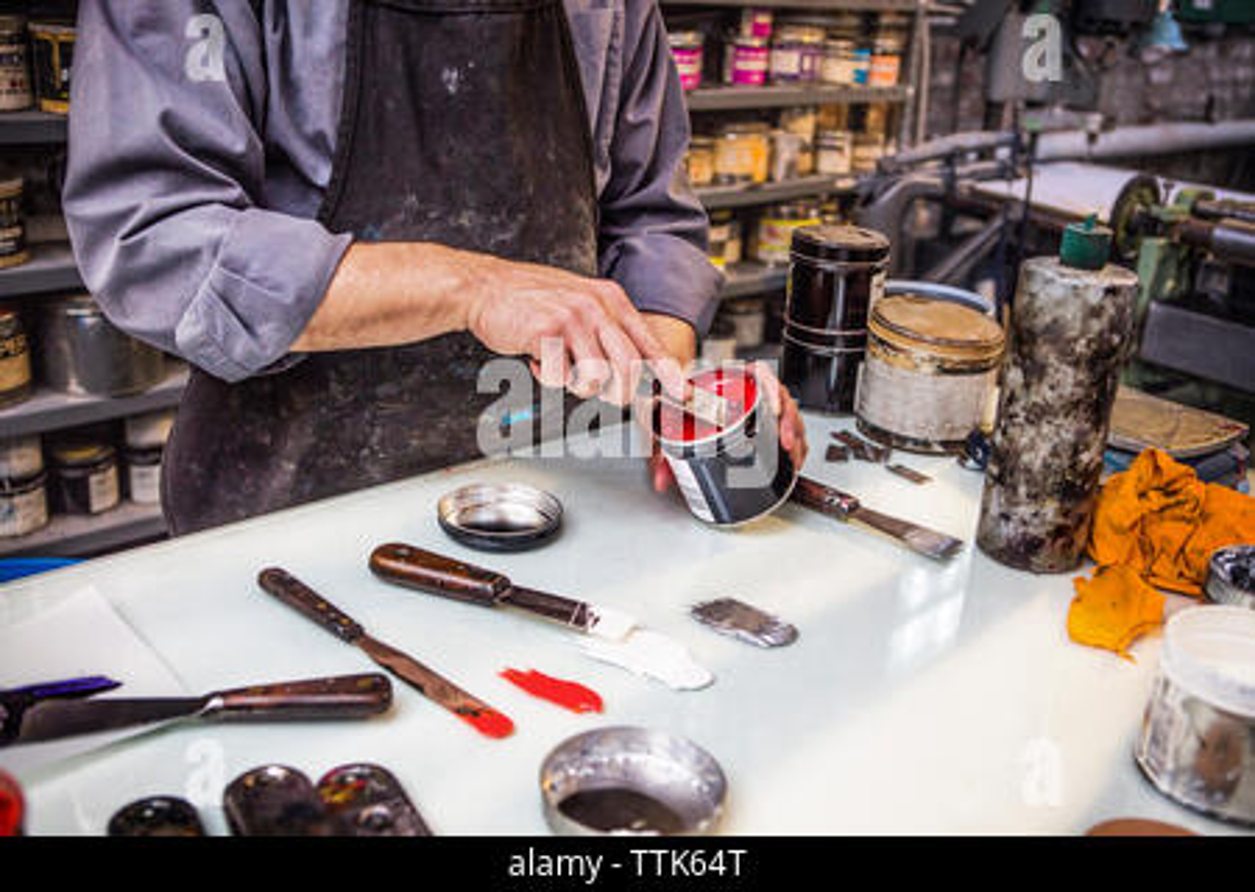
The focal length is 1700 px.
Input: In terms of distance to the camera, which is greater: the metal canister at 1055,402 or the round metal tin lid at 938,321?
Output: The round metal tin lid.
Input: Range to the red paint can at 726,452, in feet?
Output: About 4.2 ft.
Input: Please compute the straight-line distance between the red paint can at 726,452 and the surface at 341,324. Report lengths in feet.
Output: About 1.0 ft.
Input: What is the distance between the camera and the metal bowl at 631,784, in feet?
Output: About 3.4 ft.
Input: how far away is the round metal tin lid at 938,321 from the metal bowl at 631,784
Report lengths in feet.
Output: About 2.0 ft.
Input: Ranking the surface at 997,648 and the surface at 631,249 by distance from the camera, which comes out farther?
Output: The surface at 631,249.
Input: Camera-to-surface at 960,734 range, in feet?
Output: About 3.7 ft.
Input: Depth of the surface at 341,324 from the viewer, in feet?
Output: About 4.3 ft.
